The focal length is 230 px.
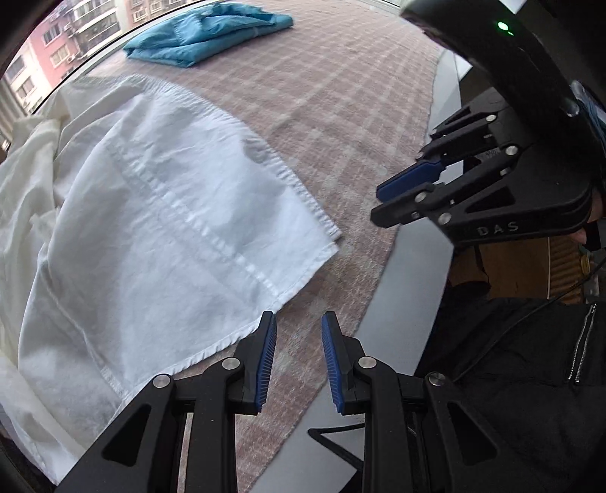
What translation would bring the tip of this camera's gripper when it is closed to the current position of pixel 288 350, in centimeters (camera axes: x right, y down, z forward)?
(-0.9, 3.6, 3.2)

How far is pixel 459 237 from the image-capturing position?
94 millimetres

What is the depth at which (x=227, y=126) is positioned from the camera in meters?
0.192

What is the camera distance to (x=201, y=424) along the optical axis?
50 mm

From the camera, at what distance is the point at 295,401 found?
15.1 centimetres

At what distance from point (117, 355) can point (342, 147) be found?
11.20 inches

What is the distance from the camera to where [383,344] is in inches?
6.85

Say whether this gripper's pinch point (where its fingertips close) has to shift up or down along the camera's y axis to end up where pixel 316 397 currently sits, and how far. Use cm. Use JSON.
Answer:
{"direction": "down", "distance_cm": 7.3}

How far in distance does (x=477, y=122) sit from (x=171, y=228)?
233mm

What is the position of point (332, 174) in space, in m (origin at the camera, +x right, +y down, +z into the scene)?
(0.030, -0.075, 0.206)

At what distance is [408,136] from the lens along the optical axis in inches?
9.48

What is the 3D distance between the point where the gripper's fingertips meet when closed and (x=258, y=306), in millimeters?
45

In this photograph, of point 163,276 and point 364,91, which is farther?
point 364,91

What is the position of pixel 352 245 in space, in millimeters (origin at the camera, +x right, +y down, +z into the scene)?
(43, -9, 191)

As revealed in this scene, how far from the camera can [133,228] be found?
6.49 inches

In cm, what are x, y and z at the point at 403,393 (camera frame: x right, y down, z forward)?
(3.6, 4.9, 6.6)

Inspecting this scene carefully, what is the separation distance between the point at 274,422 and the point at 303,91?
339mm

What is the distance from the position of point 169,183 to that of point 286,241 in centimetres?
11.7

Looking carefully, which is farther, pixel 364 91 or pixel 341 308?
pixel 364 91

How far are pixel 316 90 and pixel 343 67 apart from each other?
3.76 inches

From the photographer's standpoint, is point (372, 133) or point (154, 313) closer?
point (154, 313)

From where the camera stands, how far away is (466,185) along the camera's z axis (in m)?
0.095

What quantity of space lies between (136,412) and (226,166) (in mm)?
183

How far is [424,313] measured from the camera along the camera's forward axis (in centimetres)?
18.7

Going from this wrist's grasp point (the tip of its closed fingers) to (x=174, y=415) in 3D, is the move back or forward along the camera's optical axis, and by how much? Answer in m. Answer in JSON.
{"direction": "back", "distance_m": 0.072}
